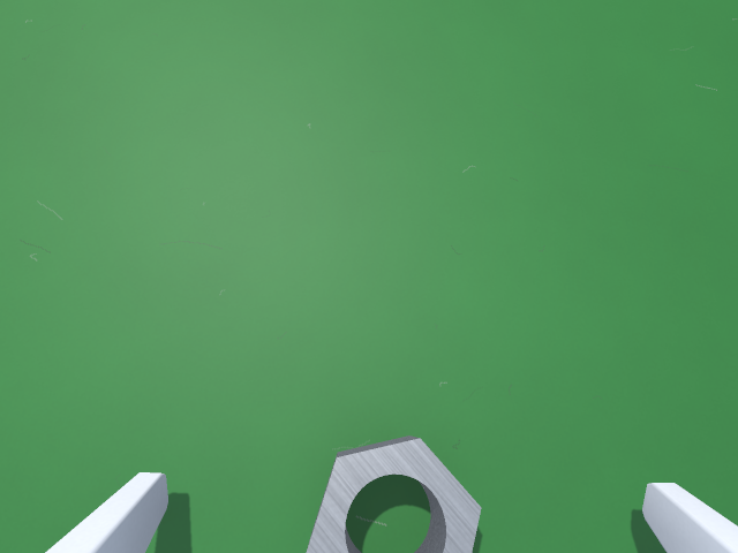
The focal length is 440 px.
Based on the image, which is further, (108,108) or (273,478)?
(108,108)

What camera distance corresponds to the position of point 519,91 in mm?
148

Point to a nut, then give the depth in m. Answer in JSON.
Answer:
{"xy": [396, 459], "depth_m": 0.094}

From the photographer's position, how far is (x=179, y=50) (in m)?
0.14

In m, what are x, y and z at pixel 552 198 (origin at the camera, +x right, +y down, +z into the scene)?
(0.057, -0.024, 0.136)

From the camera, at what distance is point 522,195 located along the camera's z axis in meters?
0.14

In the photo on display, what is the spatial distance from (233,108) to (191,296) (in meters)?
0.06

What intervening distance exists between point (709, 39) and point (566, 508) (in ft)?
0.56

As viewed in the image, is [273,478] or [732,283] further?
[732,283]

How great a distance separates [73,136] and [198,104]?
38 mm

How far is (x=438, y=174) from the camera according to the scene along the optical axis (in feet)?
0.45

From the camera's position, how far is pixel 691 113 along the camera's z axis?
149 mm

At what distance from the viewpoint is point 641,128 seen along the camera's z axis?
0.479ft

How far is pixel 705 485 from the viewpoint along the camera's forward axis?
112 mm

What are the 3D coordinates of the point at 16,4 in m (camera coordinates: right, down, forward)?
(-0.119, -0.092, 0.147)

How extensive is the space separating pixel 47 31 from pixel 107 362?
11.5 centimetres

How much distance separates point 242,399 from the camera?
11.2cm
